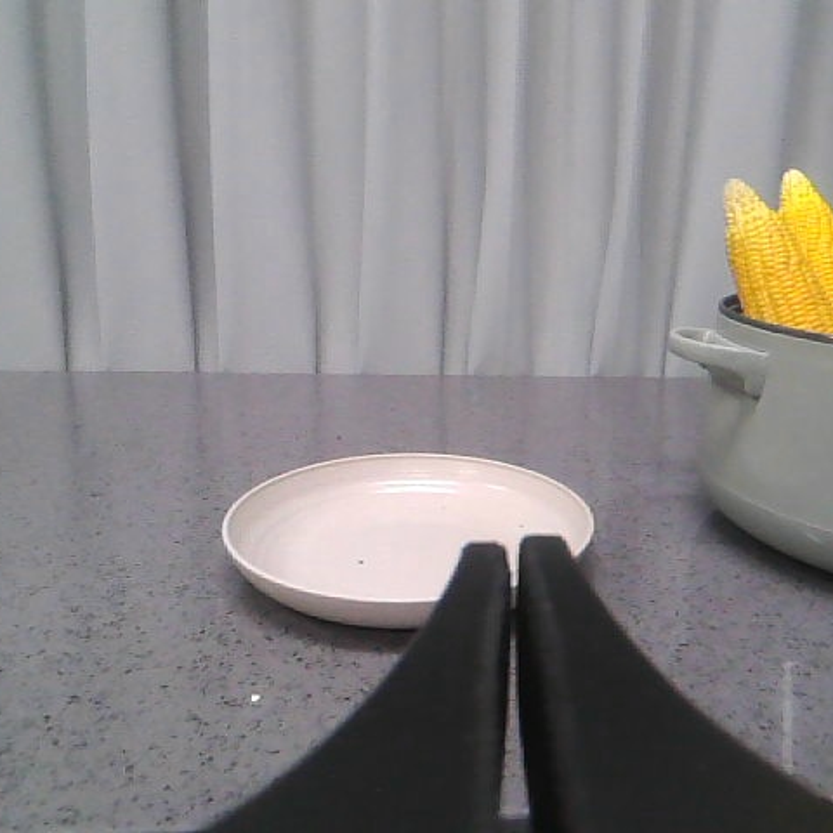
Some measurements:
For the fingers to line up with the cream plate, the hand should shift 0.05m left.
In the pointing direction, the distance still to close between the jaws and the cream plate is 0.33m.
